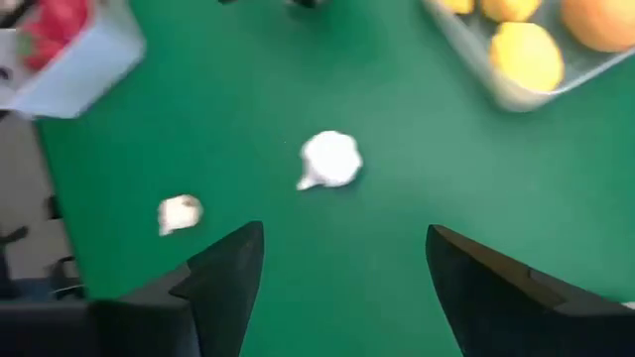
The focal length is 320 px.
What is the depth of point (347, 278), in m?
0.332
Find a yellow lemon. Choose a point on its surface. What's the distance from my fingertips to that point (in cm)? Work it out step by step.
Where the fingertips would meet: pixel (350, 236), depth: about 10.9 cm
Yellow lemon: pixel (526, 55), depth: about 25.2 cm
Ahead = object depth - fingertip depth = 25.2 - 10.9 = 14.3 cm
Right of the fingertips: about 15.3 cm
Down from the fingertips: about -11.8 cm
Total distance = sqrt(ahead^2 + right^2 + down^2) = sqrt(14.3^2 + 15.3^2 + (-11.8)^2) = 24.0 cm
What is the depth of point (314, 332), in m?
0.338
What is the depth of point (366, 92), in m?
0.342
